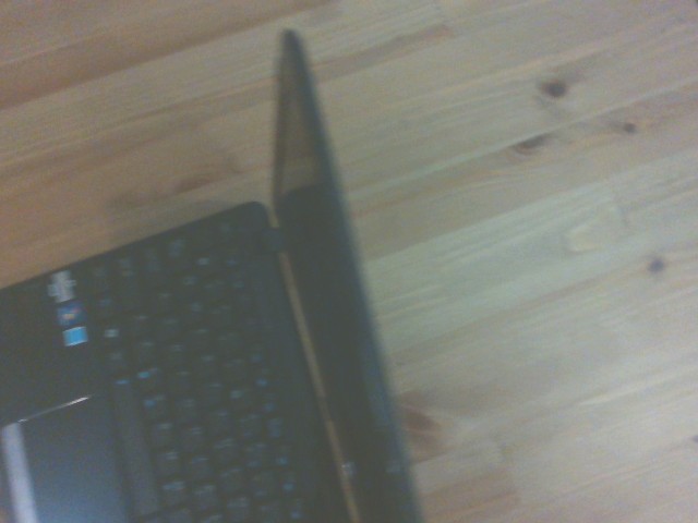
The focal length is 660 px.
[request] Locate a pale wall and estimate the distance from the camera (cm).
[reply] not in this picture
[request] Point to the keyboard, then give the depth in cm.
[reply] <187, 371>, 42.2 cm
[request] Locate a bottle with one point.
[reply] not in the image
